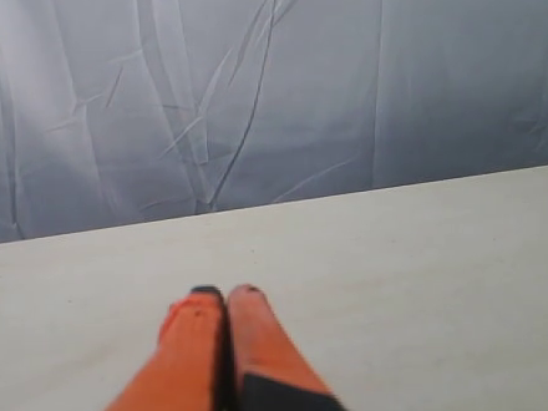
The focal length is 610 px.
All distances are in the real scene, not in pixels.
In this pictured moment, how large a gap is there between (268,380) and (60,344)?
53.9 centimetres

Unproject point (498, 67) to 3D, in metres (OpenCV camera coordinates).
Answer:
(0.319, -0.197, 0.900)

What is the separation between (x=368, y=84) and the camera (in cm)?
86.3

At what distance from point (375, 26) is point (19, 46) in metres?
0.460

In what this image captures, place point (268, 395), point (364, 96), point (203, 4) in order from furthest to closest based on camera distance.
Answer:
1. point (364, 96)
2. point (203, 4)
3. point (268, 395)

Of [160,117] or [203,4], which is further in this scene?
[160,117]

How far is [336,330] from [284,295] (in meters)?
0.067

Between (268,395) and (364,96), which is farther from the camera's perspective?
(364,96)

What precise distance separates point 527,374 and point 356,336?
0.143 meters

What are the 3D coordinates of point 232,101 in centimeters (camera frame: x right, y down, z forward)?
(-5.7, -14.4, 83.6)

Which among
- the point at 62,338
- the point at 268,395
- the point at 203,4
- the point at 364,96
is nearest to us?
the point at 268,395

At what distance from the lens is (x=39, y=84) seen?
2.481 ft

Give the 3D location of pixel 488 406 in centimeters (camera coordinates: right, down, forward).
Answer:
(17.1, 16.1, 52.7)

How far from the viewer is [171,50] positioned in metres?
0.778

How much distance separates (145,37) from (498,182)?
0.490 metres

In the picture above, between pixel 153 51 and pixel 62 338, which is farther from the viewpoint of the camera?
pixel 153 51

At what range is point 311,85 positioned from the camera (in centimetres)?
84.7

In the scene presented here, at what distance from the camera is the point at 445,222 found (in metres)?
0.743

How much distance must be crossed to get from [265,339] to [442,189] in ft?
2.430

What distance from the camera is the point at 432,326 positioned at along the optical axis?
0.600 m

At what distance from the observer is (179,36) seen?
77.1cm

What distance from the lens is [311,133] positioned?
889 mm

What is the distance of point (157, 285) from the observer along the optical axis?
0.642 m
